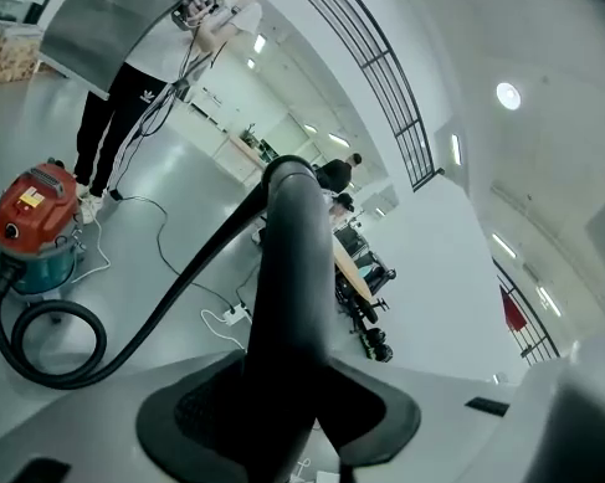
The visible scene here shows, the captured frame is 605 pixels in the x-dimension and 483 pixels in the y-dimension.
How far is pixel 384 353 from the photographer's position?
279.5cm

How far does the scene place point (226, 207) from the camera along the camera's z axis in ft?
7.044

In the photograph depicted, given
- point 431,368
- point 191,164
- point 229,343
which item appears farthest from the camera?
point 431,368

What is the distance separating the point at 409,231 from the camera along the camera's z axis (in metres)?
4.014

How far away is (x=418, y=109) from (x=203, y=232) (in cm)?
459.1

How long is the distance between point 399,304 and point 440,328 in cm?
85.4

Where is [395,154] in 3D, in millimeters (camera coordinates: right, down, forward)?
(2002, -1852, 3740)

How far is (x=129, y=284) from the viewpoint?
26.74 inches

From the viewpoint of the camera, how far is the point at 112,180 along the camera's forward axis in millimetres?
691

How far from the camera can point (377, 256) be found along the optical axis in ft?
11.600

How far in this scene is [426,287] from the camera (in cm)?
323.5

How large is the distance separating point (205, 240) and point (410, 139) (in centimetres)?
451.5

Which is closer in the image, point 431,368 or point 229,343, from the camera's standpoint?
point 229,343

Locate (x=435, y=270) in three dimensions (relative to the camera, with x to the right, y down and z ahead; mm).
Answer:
(2579, 500, 3303)

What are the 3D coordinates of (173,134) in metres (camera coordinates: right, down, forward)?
(-1.901, -1.700, 2.286)

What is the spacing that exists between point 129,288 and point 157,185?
1048 mm

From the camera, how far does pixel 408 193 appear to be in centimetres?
449.8

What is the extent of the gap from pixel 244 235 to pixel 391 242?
3.344m

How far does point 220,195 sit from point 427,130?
4.648 meters

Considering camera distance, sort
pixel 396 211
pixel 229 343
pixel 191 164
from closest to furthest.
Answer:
pixel 229 343
pixel 191 164
pixel 396 211

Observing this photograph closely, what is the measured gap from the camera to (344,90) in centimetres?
269.3

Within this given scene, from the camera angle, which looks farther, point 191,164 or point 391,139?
point 391,139

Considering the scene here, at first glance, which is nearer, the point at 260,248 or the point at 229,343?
the point at 229,343
